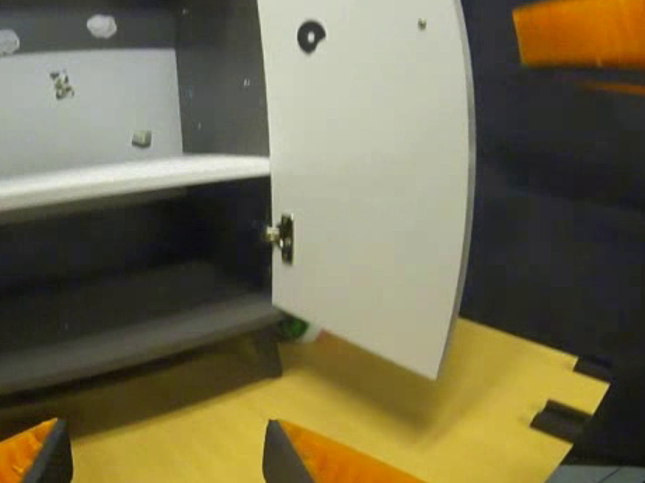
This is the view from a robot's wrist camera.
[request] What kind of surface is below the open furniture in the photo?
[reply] It is a flat, yellowish surface that looks like light wood.
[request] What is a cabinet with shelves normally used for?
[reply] It is normally used for storing and organizing things.
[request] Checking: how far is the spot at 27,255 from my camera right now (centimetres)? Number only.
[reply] 53.7
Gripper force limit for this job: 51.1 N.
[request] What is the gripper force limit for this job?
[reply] 51.1 N
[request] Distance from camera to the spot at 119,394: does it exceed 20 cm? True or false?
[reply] true
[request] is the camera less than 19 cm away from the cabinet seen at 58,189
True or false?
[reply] false
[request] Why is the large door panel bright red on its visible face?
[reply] It isn't red; it's white.
